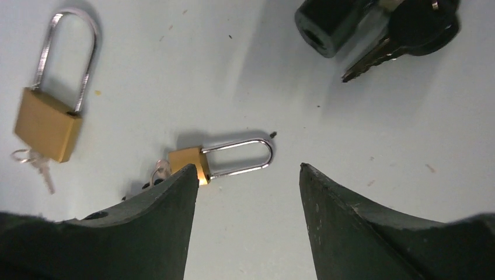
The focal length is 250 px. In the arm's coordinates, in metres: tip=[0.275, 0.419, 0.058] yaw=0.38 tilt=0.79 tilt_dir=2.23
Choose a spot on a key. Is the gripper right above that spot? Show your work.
Key: at (423, 26)
Where the gripper would land: (263, 157)
Offset right in the picture: about 0.092 m
Offset up in the picture: about 0.080 m
Picture right, in the arm's axes = (cos(yaw), sin(yaw)) = (cos(0.38), sin(0.38)) = (0.929, 0.371)
Picture up, in the arm's axes = (-sin(yaw), cos(yaw)) = (-0.371, 0.929)
Move = offset right * picture right + offset up * picture up = 0.092 * (0.929, 0.371) + 0.080 * (-0.371, 0.929) = (0.056, 0.108) m
Target = tip + move = (0.275, 0.419) + (0.056, 0.108) = (0.331, 0.527) m
Length of the move = sqrt(0.056^2 + 0.108^2) = 0.122 m
Lined up (within 0.02 m)? 0.122 >= 0.02, so no
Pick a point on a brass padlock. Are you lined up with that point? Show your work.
Brass padlock: at (48, 122)
Where the gripper would land: (263, 157)
Offset right in the picture: about -0.180 m
Offset up in the picture: about 0.024 m
Picture right, in the arm's axes = (cos(yaw), sin(yaw)) = (cos(0.38), sin(0.38)) = (0.929, 0.371)
Picture up, in the arm's axes = (-sin(yaw), cos(yaw)) = (-0.371, 0.929)
Move = offset right * picture right + offset up * picture up = -0.180 * (0.929, 0.371) + 0.024 * (-0.371, 0.929) = (-0.176, -0.044) m
Target = tip + move = (0.275, 0.419) + (-0.176, -0.044) = (0.099, 0.375) m
Length of the move = sqrt((-0.176)^2 + (-0.044)^2) = 0.181 m
Lined up (within 0.02 m)? 0.181 >= 0.02, so no
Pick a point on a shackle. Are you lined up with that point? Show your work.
Shackle: at (52, 27)
Where the gripper would land: (263, 157)
Offset right in the picture: about -0.180 m
Offset up in the picture: about 0.104 m
Picture right, in the arm's axes = (cos(yaw), sin(yaw)) = (cos(0.38), sin(0.38)) = (0.929, 0.371)
Picture up, in the arm's axes = (-sin(yaw), cos(yaw)) = (-0.371, 0.929)
Move = offset right * picture right + offset up * picture up = -0.180 * (0.929, 0.371) + 0.104 * (-0.371, 0.929) = (-0.206, 0.030) m
Target = tip + move = (0.275, 0.419) + (-0.206, 0.030) = (0.069, 0.449) m
Length of the move = sqrt((-0.206)^2 + 0.030^2) = 0.208 m
Lined up (within 0.02 m)? 0.208 >= 0.02, so no
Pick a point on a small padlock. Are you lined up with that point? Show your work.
Small padlock: at (188, 156)
Where the gripper would land: (263, 157)
Offset right in the picture: about -0.055 m
Offset up in the picture: about 0.000 m
Picture right, in the arm's axes = (cos(yaw), sin(yaw)) = (cos(0.38), sin(0.38)) = (0.929, 0.371)
Picture up, in the arm's axes = (-sin(yaw), cos(yaw)) = (-0.371, 0.929)
Move = offset right * picture right + offset up * picture up = -0.055 * (0.929, 0.371) + 0.000 * (-0.371, 0.929) = (-0.051, -0.020) m
Target = tip + move = (0.275, 0.419) + (-0.051, -0.020) = (0.224, 0.399) m
Length of the move = sqrt((-0.051)^2 + (-0.020)^2) = 0.055 m
Lined up (within 0.02 m)? 0.055 >= 0.02, so no
